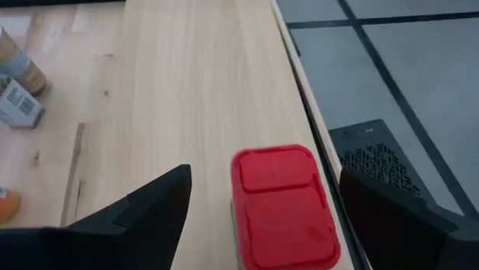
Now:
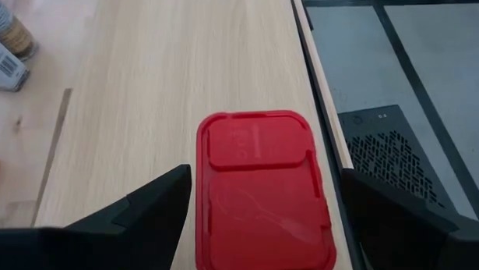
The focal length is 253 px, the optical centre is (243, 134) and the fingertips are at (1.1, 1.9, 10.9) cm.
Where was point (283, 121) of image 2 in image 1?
[293, 153]
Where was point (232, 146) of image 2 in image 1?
[258, 174]
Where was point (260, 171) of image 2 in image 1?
[280, 191]
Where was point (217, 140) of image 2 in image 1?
[247, 170]
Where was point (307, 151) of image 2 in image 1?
[313, 174]
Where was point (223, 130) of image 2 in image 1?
[250, 163]
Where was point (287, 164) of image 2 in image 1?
[299, 185]
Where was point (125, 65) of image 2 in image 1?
[147, 104]
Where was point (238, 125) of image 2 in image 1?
[261, 158]
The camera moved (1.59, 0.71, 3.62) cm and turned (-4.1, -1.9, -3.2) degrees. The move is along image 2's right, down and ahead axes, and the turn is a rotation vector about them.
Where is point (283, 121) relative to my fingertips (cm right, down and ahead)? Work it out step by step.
Match in image 1: (293, 153)
Lens distortion: small
With the camera's turn undone = (293, 153) rotated by (4.1, 1.9, 3.2) degrees = (301, 138)
Shift in x = 301 - 283 = 18 px
Pixels from centre = 301 - 243 = 58 px
Depth = (focal length × move right - pixels from centre × move ahead) / shift = (253 × 1.59 - 58 × 3.62) / 18 = (402.27 - 209.96) / 18 = 192.31 / 18 = 10.7 cm
Right of the camera = (x - centre x) × depth / focal length = (283 - 243) × 10.7 / 253 = 1.7 cm
Down from the camera = (y - centre y) × depth / focal length = (121 - 134) × 10.7 / 253 = -0.5 cm
Offset = (right, down, depth) - fingertips = (1.7, -0.5, 10.7) - (1.1, 1.9, 10.9) = (0.6, -2.4, -0.2) cm
Between the fingers? no
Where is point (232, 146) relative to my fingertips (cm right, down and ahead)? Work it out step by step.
Match in image 1: (258, 174)
Lens distortion: small
With the camera's turn undone = (258, 174) rotated by (4.1, 1.9, 3.2) degrees = (265, 157)
Shift in x = 265 - 232 = 33 px
Pixels from centre = 265 - 243 = 22 px
Depth = (focal length × move right - pixels from centre × move ahead) / shift = (253 × 1.59 - 22 × 3.62) / 33 = (402.27 - 79.64) / 33 = 322.63 / 33 = 9.8 cm
Right of the camera = (x - centre x) × depth / focal length = (232 - 243) × 9.8 / 253 = -0.4 cm
Down from the camera = (y - centre y) × depth / focal length = (146 - 134) × 9.8 / 253 = 0.5 cm
Offset = (right, down, depth) - fingertips = (-0.4, 0.5, 9.8) - (1.1, 1.9, 10.9) = (-1.5, -1.4, -1.1) cm
Between the fingers? maybe
